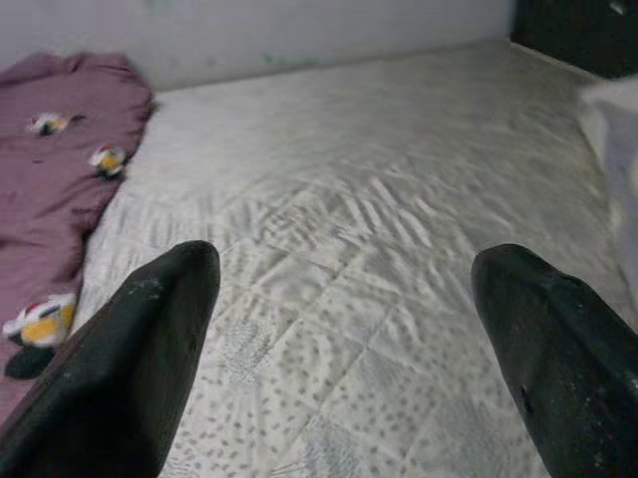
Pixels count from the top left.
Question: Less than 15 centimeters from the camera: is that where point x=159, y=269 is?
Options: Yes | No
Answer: Yes

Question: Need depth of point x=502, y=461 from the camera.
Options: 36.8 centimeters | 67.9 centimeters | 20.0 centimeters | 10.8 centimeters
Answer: 36.8 centimeters

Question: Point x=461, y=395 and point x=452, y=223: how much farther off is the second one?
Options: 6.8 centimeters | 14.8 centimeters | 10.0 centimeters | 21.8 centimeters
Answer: 21.8 centimeters

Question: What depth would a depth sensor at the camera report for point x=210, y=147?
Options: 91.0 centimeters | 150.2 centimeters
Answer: 91.0 centimeters

